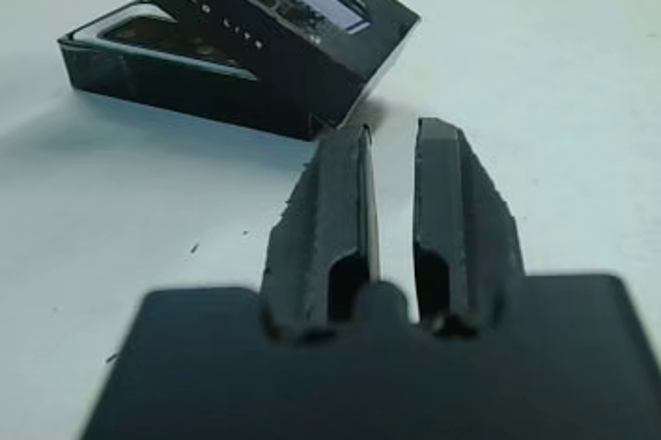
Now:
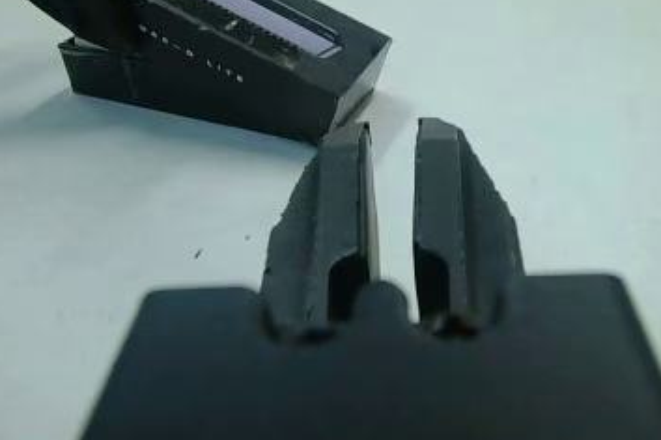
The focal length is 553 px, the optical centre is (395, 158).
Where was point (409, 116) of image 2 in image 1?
[409, 118]
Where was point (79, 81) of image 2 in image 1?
[78, 77]
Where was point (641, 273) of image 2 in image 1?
[641, 273]
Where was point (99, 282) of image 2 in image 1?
[99, 278]
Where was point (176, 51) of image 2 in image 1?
moved
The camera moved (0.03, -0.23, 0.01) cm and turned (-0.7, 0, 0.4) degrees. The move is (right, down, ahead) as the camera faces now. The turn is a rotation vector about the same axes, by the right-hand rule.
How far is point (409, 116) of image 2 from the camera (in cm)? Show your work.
Same point in image 1: (409, 118)
Lens distortion: small
With the camera's turn undone = (409, 118) rotated by (0.7, 0, -0.4) degrees = (409, 111)
Shift in y = 111 - 116 = -5 px, too small to triangulate
Depth ≈ 23.1 cm
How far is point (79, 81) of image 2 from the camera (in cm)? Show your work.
Same point in image 1: (78, 77)
Lens distortion: small
With the camera's turn undone = (78, 77) rotated by (0.7, 0, -0.4) degrees = (77, 72)
Shift in y = 72 - 81 = -9 px, too small to triangulate
Depth ≈ 23.1 cm
